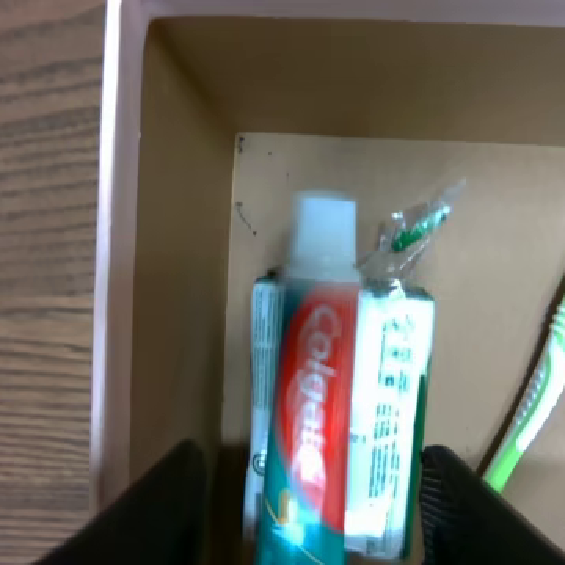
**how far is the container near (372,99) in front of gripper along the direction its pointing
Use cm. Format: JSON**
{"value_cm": 7.8}

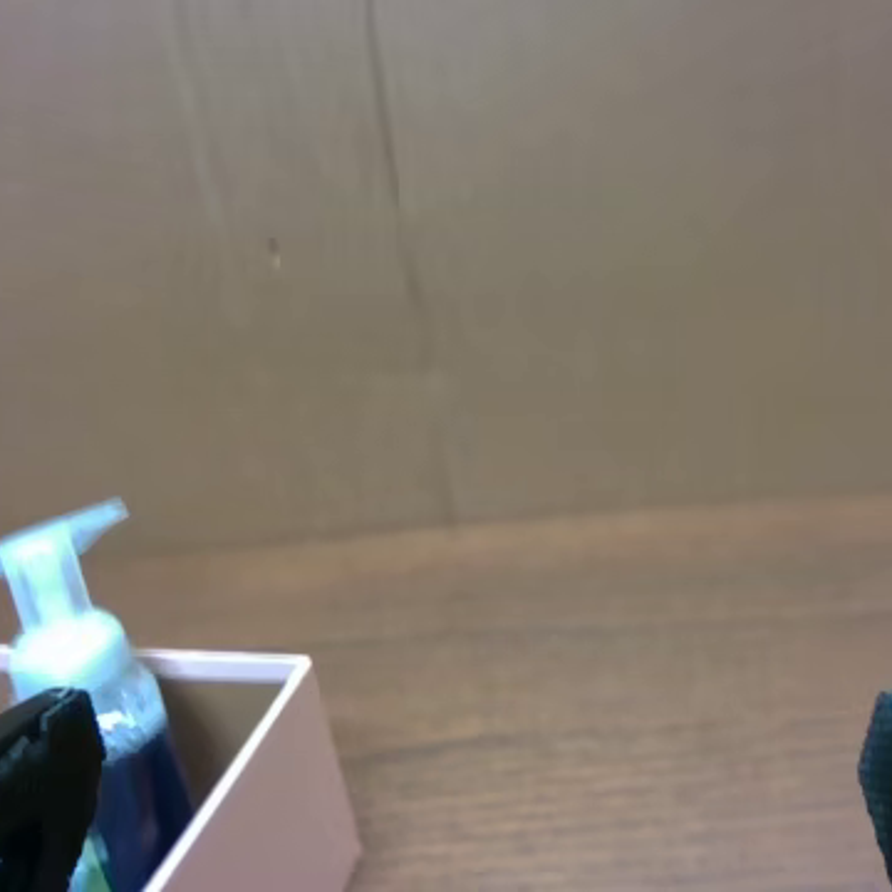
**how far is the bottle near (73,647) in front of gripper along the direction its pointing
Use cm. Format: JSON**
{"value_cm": 16.9}

